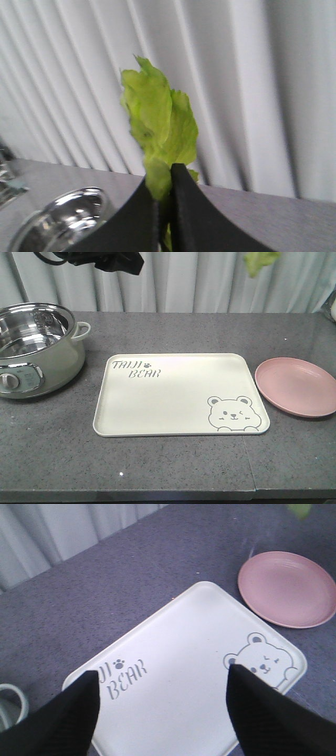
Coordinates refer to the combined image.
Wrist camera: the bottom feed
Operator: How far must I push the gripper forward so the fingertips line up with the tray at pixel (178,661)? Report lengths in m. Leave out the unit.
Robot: 0.308
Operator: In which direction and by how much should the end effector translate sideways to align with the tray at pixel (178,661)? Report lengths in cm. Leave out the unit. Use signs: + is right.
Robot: 3.7
